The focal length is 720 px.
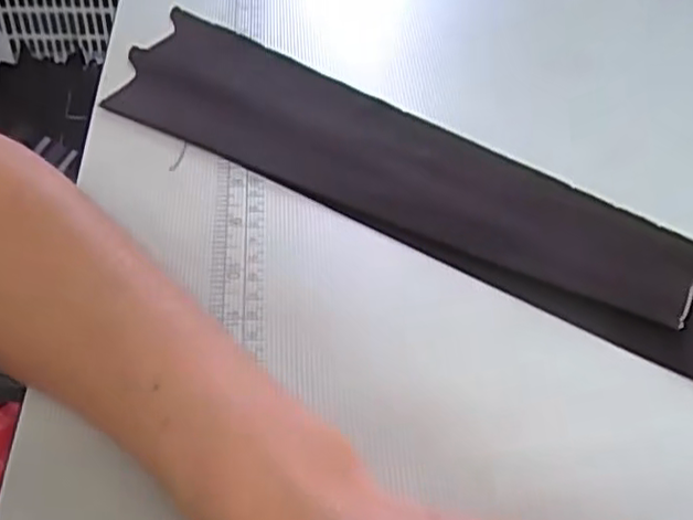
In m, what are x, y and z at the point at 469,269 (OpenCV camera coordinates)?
(0.051, 0.004, 0.305)

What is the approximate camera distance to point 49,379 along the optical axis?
0.230m

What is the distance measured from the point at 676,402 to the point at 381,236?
0.426 ft

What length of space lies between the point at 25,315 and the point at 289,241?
0.123 metres

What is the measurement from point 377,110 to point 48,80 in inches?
19.96

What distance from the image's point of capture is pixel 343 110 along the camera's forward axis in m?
0.372

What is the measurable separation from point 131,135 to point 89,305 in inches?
6.05

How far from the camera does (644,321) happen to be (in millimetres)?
288

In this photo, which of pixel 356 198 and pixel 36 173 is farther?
pixel 356 198

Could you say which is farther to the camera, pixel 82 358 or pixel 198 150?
pixel 198 150

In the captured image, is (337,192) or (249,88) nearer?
(337,192)

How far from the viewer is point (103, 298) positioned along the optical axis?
22.9 centimetres

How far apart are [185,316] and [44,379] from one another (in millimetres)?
51

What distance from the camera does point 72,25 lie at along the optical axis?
71.3 cm

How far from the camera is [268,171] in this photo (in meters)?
0.334

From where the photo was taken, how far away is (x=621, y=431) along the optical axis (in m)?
0.265

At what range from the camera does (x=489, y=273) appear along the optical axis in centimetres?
30.4

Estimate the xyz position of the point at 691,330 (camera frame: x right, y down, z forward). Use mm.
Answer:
(134, 28, 289)

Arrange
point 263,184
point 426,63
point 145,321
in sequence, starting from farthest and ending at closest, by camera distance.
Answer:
1. point 426,63
2. point 263,184
3. point 145,321

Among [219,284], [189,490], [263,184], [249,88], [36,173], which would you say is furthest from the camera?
[249,88]

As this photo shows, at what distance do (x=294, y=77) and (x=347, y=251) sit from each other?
125 millimetres

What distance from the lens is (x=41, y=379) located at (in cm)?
23.3

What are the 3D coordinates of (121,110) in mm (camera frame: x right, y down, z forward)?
(-115, -76, 363)
